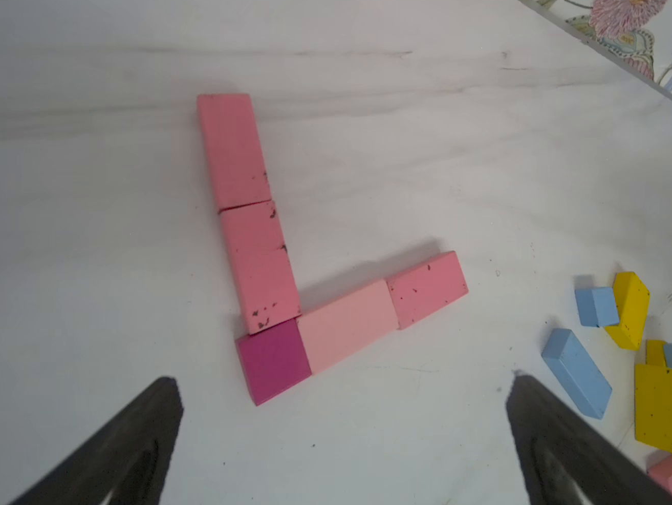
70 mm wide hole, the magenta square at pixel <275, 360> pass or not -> Yep.
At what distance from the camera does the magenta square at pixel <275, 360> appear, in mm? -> About 172 mm.
